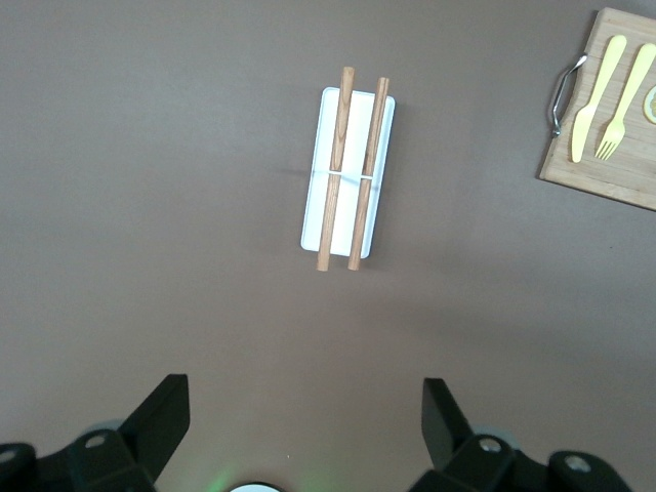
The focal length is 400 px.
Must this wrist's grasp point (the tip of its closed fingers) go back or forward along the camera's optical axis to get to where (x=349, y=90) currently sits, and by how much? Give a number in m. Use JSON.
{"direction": "forward", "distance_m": 0.294}

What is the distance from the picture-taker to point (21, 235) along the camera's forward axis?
62.4 centimetres

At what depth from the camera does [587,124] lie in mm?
559

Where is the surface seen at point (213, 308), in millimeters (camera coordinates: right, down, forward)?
(-189, 93, 638)

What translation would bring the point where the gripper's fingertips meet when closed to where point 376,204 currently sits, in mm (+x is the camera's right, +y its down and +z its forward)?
(78, -131, 433)

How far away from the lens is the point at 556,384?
645 millimetres

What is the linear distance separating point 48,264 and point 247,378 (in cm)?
36.8

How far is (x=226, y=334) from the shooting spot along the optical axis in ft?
2.116

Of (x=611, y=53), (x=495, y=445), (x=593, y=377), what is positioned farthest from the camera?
(x=593, y=377)

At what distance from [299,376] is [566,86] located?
0.597 meters

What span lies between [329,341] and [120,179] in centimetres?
41.2

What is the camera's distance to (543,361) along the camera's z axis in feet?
2.097

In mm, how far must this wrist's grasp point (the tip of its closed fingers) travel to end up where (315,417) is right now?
548

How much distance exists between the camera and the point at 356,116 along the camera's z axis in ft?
1.869

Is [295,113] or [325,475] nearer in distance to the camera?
[295,113]

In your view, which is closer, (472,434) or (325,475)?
(472,434)

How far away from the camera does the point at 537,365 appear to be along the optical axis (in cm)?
64.1

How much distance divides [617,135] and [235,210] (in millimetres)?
565

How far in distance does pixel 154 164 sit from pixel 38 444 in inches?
21.01

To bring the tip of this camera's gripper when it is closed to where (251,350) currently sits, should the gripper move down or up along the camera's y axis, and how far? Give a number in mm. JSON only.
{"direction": "down", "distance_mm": 101}

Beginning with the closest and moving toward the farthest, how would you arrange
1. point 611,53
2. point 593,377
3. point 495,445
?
point 495,445, point 611,53, point 593,377

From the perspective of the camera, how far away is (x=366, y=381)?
2.142 ft

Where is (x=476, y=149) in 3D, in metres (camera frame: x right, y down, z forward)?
(0.215, -0.150, 0.587)

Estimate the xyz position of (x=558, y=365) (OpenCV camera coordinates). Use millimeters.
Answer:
(368, 187, 640)

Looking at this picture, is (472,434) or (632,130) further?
(632,130)

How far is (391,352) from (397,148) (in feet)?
1.054

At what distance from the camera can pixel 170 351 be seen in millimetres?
652
